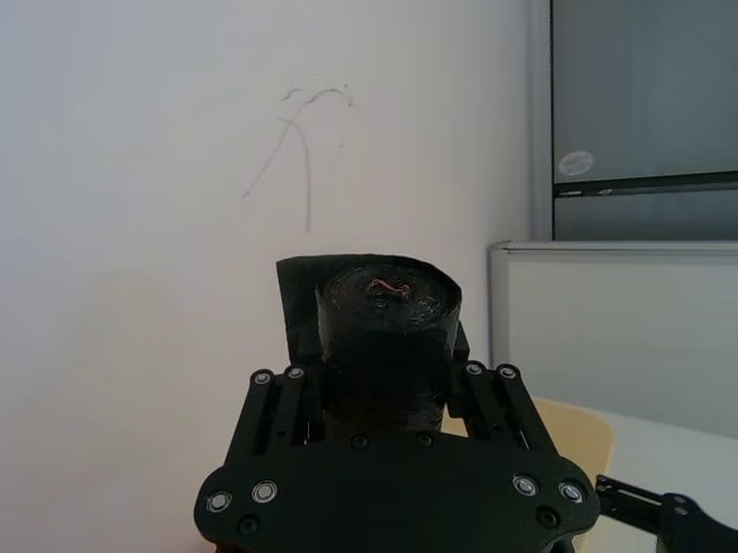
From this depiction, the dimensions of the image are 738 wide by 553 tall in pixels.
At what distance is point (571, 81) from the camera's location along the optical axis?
2.979 feet

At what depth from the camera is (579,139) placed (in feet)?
3.027

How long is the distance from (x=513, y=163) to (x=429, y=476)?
0.839m

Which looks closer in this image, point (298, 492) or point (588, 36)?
point (298, 492)

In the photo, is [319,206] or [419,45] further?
[419,45]

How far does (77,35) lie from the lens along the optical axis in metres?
0.262

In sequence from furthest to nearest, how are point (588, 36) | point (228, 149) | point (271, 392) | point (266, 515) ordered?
point (588, 36) → point (228, 149) → point (271, 392) → point (266, 515)

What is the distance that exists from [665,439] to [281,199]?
0.667m

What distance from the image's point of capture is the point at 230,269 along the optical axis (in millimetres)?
370

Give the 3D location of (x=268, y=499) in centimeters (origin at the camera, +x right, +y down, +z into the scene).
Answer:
(-2.3, 5.2, 10.6)

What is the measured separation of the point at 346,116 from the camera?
45.7 cm

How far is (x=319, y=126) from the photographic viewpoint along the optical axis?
429 mm

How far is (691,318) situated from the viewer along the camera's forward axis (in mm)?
663

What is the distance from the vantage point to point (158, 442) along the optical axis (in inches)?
13.30

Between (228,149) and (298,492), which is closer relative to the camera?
(298,492)

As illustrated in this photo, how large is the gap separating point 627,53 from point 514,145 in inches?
10.77

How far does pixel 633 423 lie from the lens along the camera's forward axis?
28.26 inches

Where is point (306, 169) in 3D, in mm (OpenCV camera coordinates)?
(-57, -100, 421)

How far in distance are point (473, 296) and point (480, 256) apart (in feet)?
0.233

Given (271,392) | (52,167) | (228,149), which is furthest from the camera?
(228,149)

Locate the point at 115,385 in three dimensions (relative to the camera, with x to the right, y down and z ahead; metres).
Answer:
(-0.172, 0.073, 0.307)

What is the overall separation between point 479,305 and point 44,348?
652 mm

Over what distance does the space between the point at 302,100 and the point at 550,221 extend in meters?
0.724
